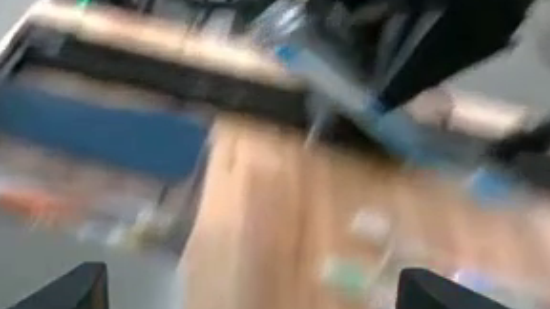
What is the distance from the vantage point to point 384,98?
35.3cm

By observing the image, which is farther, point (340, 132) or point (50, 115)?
point (340, 132)

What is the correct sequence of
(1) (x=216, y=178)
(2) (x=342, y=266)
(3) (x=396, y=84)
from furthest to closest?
(1) (x=216, y=178) > (2) (x=342, y=266) > (3) (x=396, y=84)

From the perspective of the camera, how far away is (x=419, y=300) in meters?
0.100

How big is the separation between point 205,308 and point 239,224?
0.352 feet

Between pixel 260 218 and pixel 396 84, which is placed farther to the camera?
pixel 260 218

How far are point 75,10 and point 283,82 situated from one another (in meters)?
0.285

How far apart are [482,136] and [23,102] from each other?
0.501 metres

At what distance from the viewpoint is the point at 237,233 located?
0.516 metres

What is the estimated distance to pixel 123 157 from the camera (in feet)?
1.777

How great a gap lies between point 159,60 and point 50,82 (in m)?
0.140

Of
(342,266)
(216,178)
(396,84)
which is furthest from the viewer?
(216,178)

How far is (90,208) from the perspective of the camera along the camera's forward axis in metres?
0.433

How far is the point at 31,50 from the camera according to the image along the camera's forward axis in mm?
643

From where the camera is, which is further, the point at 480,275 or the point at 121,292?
the point at 480,275

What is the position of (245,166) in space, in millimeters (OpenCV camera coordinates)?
(-30, 13, 603)

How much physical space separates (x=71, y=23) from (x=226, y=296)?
1.466ft

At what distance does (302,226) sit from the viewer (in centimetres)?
55.0

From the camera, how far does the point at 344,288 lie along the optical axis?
19.41 inches

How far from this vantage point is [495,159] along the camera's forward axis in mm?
719

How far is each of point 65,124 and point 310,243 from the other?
24.4cm

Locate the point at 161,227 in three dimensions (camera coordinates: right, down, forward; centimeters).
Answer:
(-8.6, 5.6, 46.0)

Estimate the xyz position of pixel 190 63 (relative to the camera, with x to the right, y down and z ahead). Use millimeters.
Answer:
(-103, -107, 738)
